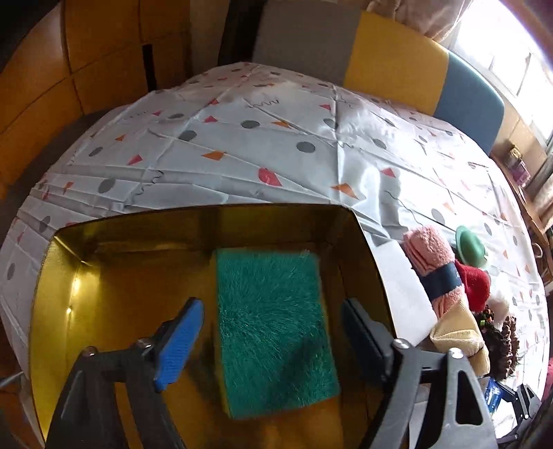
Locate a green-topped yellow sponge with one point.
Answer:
(273, 325)

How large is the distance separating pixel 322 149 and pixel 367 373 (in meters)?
0.285

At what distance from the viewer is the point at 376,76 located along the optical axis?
53.2 centimetres

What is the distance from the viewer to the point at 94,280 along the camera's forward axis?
0.499 feet

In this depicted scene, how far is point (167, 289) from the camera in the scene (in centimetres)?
15.9

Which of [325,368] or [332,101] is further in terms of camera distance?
[332,101]

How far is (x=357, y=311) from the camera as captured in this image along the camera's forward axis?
8.5 cm

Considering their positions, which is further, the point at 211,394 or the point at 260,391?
the point at 211,394

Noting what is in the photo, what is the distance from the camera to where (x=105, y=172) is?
0.761 feet

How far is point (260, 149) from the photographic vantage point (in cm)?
26.5

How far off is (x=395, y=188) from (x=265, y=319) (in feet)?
0.847

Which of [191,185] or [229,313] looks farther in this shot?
[191,185]

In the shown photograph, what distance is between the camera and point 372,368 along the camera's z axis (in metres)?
0.062

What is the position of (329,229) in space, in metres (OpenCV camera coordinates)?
(0.048, -0.010, 0.171)

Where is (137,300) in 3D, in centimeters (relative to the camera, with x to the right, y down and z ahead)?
(-11.5, 5.1, 15.1)

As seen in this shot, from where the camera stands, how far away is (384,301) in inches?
4.60

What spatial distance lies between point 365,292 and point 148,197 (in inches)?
9.23

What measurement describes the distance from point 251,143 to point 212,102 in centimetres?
17.8

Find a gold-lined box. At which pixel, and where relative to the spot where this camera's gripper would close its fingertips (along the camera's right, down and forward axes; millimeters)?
[114,276], offset (-147, -1, 27)
